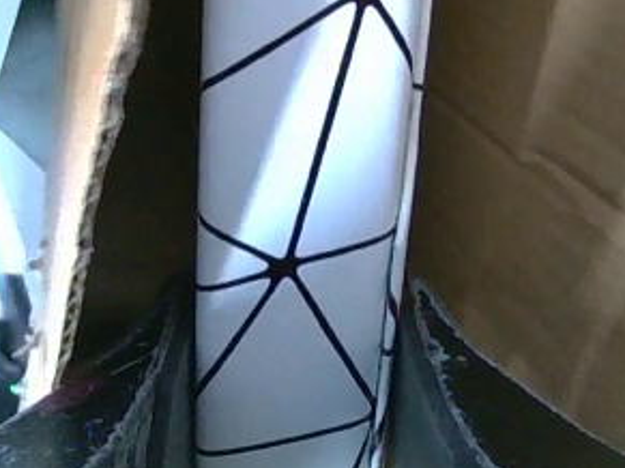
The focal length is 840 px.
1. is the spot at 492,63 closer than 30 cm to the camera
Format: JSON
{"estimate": true}
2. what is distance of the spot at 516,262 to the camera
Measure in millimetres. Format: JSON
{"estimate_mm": 147}
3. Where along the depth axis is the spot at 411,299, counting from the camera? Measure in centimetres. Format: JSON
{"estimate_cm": 12.7}
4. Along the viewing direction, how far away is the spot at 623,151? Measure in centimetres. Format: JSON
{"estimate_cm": 12.5}
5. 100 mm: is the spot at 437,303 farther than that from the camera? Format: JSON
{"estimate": true}
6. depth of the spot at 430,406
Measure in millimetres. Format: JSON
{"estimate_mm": 95}
